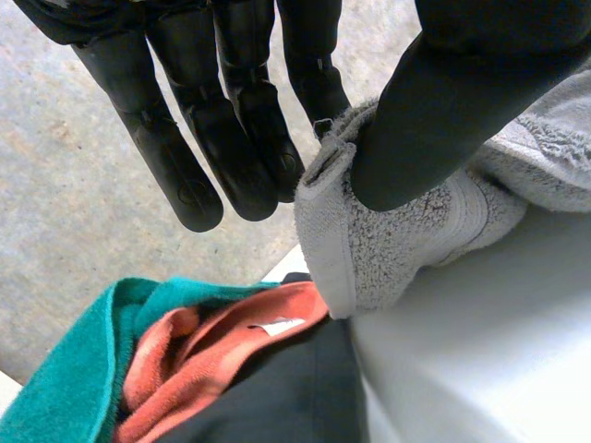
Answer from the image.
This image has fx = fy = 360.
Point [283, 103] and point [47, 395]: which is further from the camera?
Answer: point [283, 103]
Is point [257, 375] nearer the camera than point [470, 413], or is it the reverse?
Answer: point [470, 413]
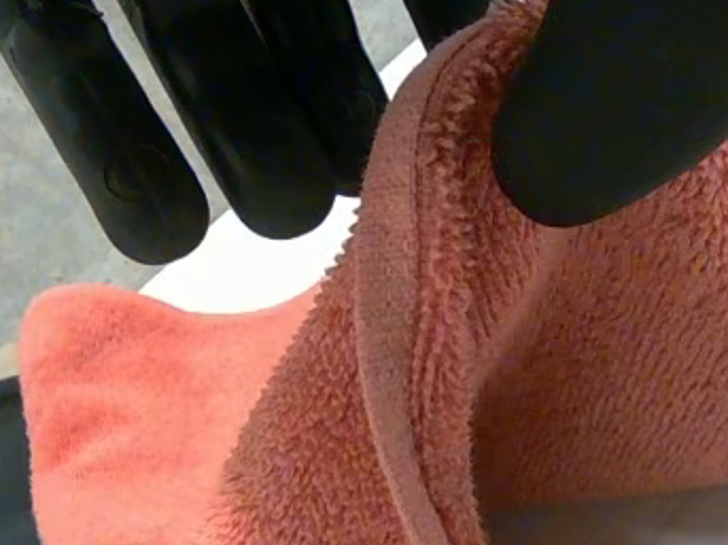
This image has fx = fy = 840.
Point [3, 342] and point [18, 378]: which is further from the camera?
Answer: point [3, 342]
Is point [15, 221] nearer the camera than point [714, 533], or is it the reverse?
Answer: point [714, 533]
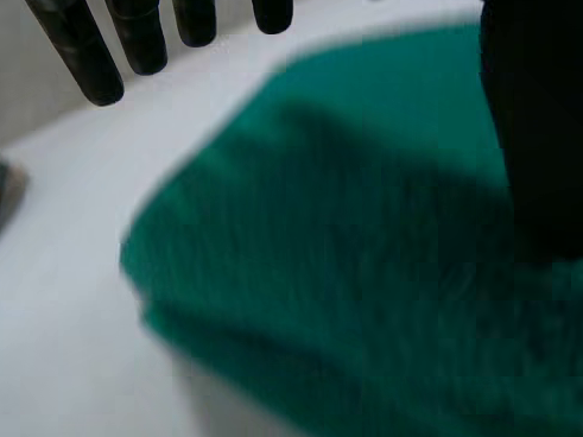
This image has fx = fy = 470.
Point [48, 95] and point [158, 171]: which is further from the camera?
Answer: point [48, 95]
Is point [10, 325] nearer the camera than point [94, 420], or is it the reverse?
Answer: point [94, 420]
